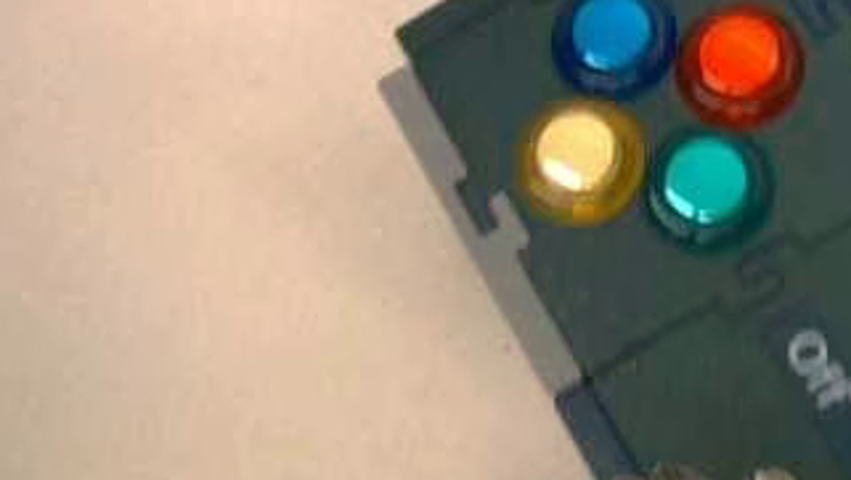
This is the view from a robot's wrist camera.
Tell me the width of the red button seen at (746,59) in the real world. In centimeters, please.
~3.0 cm
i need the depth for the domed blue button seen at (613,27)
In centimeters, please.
~28.6 cm
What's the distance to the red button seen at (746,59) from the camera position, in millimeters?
~279 mm
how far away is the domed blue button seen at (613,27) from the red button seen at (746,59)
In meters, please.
~0.035 m
